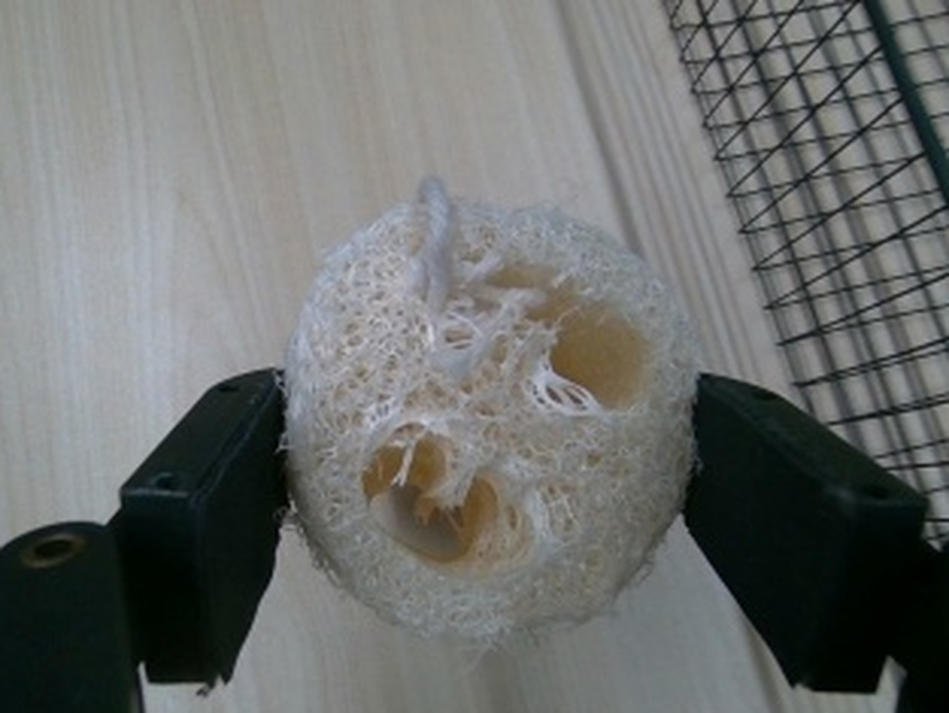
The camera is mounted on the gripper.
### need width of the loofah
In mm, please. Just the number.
57

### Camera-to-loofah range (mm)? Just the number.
87

